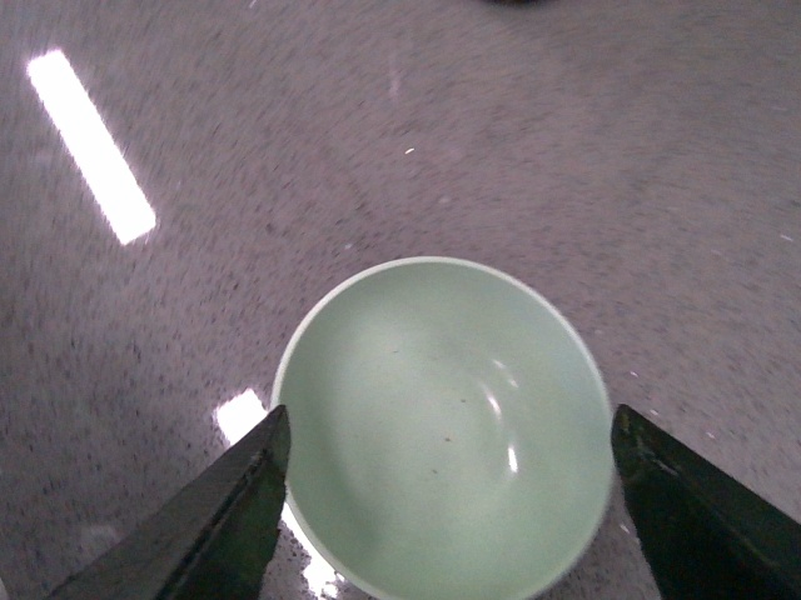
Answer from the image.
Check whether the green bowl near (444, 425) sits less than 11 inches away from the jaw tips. Yep.
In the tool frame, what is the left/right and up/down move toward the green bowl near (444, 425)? 0.5 inches to the right, 3.9 inches down.
